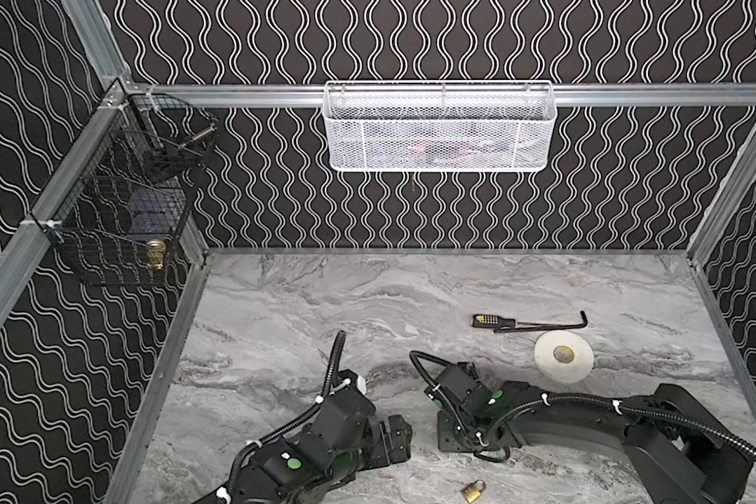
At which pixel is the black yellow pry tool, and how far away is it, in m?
(496, 323), 1.069 m
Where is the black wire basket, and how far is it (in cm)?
(120, 211), 95.6 cm
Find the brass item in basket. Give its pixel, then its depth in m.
(156, 248), 0.820 m
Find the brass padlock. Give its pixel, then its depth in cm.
(472, 492), 86.6 cm
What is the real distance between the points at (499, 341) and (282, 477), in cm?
58.2
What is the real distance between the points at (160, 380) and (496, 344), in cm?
68.6
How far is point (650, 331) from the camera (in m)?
1.088
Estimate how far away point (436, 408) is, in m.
0.750
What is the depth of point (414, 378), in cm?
101.4
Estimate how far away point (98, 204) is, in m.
0.892
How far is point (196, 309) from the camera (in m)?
1.129
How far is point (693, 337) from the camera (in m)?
1.076
